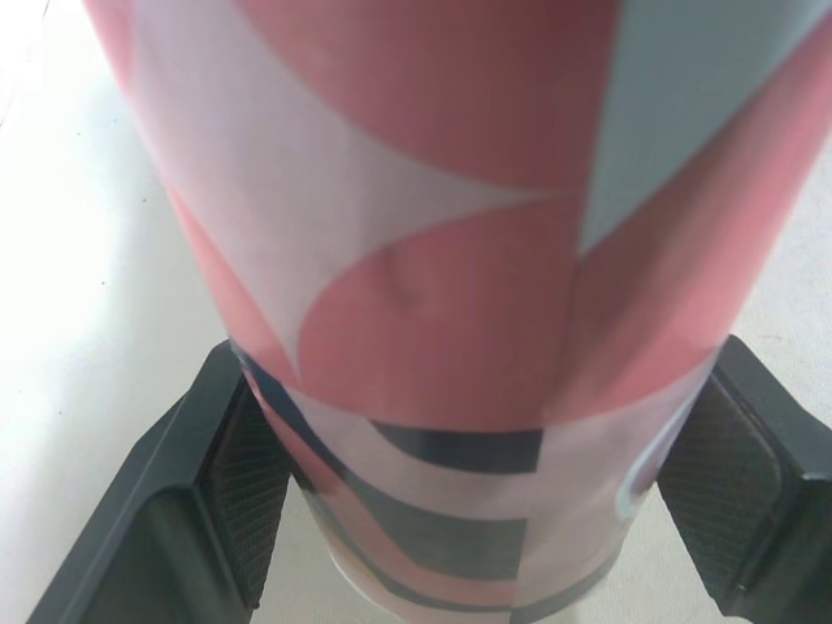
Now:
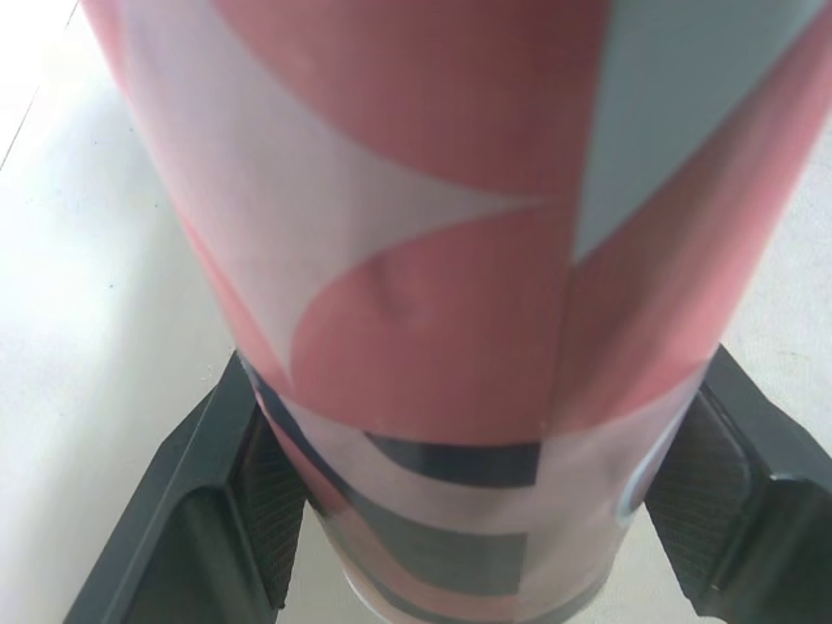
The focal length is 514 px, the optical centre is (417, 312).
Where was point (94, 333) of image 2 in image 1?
[88, 331]
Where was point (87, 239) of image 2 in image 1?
[78, 235]
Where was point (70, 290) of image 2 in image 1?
[63, 288]
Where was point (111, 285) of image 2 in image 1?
[103, 282]
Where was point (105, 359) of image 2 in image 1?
[101, 357]
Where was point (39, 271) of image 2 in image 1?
[30, 268]
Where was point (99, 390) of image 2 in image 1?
[96, 389]
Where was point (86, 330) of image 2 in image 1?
[80, 328]
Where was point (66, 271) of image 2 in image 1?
[58, 268]
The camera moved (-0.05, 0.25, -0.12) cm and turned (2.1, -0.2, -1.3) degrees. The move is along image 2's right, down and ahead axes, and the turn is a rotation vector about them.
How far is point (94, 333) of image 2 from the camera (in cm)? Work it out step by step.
Match in image 1: (88, 331)
Lens distortion: small
Without the rotation = (88, 331) rotated by (-2.1, 0.2, 1.3) degrees = (89, 342)
Parallax in y = 342 - 333 = 9 px, too small to triangulate
Estimated depth ~ 13.7 cm
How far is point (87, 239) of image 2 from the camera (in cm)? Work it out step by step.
Match in image 1: (78, 235)
Lens distortion: small
Without the rotation = (78, 235) rotated by (-2.1, 0.2, 1.3) degrees = (84, 247)
Parallax in y = 247 - 239 = 8 px, too small to triangulate
Estimated depth ~ 15.4 cm
